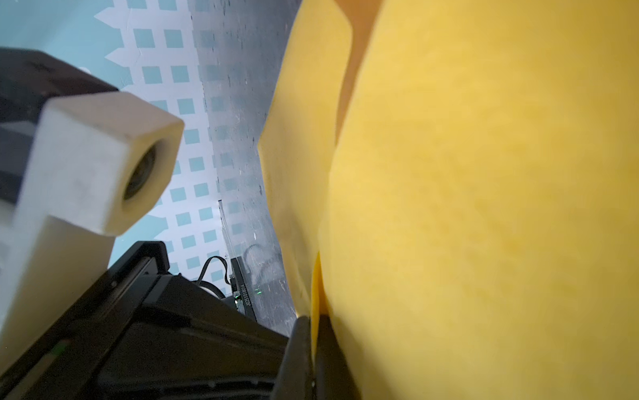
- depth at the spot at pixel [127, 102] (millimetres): 74
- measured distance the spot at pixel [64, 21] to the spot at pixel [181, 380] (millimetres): 609
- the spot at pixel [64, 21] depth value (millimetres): 422
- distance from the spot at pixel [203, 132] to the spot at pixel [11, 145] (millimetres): 577
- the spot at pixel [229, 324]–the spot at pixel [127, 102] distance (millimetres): 83
